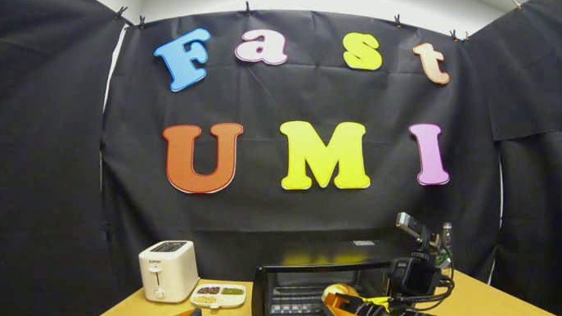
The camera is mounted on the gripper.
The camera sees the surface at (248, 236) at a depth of 33.2 in.
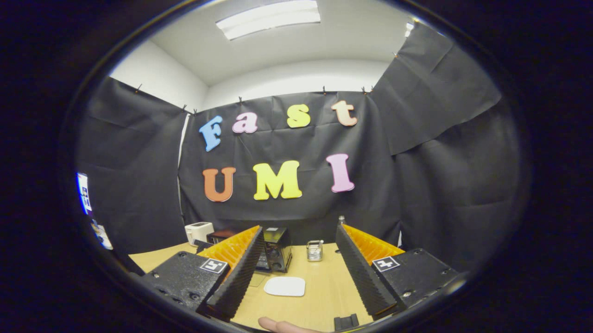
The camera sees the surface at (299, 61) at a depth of 79.6 in.
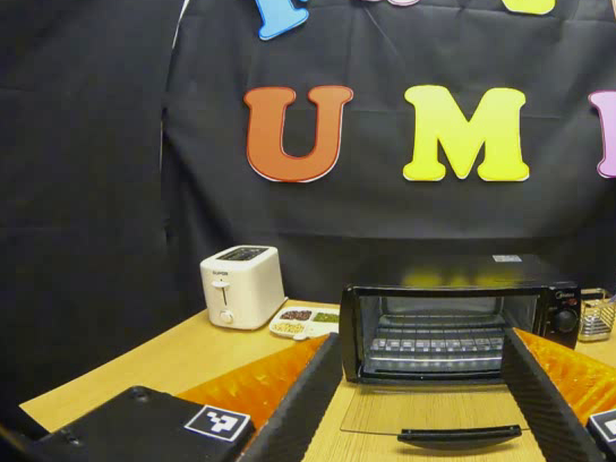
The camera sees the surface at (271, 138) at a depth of 36.4 in.
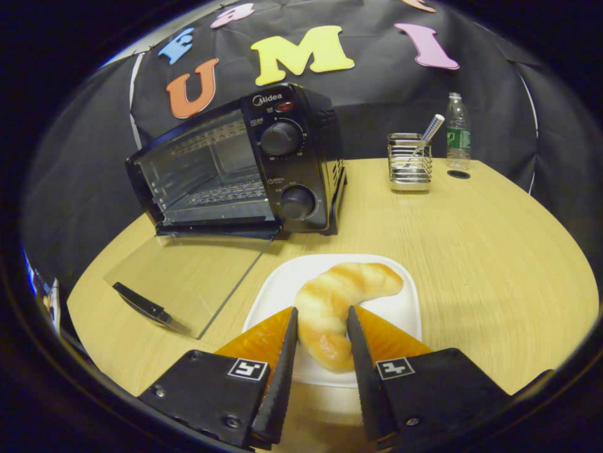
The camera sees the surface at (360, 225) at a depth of 10.0 in.
